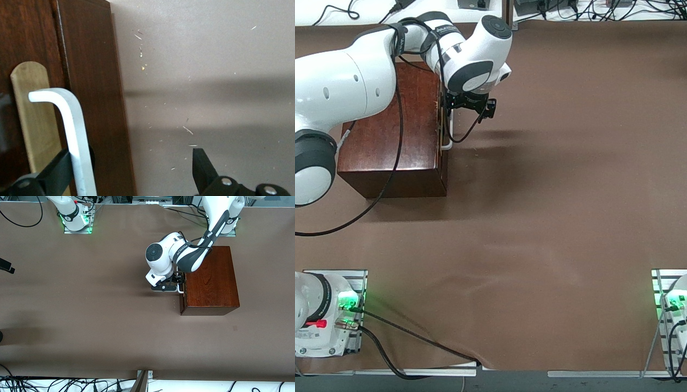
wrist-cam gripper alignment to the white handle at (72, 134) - 39 millimetres to the left and 27 millimetres up
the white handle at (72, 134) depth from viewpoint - 135 millimetres
